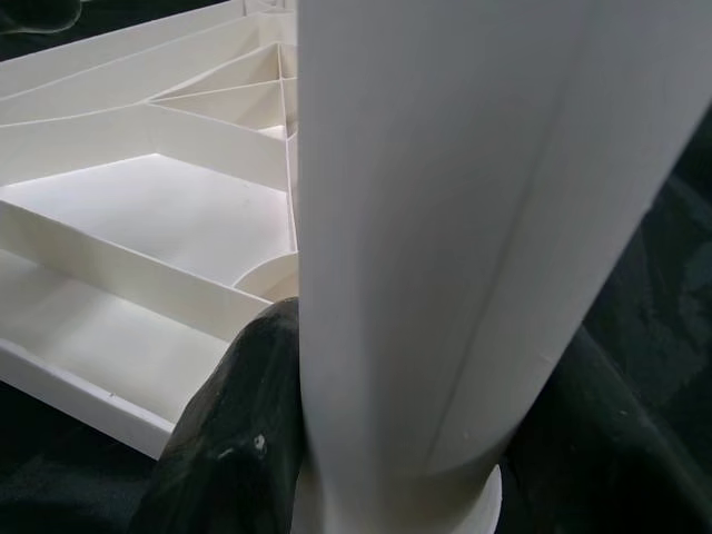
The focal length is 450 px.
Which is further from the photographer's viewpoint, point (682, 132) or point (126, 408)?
point (126, 408)

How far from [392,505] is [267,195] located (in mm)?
208

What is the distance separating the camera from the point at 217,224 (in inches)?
9.19

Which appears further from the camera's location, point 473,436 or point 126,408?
point 126,408

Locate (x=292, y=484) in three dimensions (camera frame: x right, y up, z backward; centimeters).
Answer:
(-0.9, -3.1, -6.3)

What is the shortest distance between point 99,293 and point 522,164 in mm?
202

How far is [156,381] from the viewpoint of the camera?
170mm

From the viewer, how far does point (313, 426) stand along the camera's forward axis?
0.07 m

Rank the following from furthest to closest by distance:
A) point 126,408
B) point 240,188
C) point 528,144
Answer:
point 240,188 > point 126,408 > point 528,144

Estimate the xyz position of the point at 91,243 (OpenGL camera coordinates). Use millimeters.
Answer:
(-107, 7, -183)

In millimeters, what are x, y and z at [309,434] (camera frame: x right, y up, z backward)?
(-7, -26, -67)

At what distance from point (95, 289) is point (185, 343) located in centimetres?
5.5

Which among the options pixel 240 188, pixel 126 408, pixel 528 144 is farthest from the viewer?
pixel 240 188

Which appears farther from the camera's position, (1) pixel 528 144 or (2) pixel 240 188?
(2) pixel 240 188

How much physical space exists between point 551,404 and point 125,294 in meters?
0.19

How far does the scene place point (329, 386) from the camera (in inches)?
2.38

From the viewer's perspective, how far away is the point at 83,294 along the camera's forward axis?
0.657ft

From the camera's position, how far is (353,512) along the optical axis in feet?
0.23

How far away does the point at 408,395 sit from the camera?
5.6cm

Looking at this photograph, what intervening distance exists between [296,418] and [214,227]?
0.602ft

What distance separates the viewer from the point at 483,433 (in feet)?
0.20

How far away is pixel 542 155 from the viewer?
50 millimetres
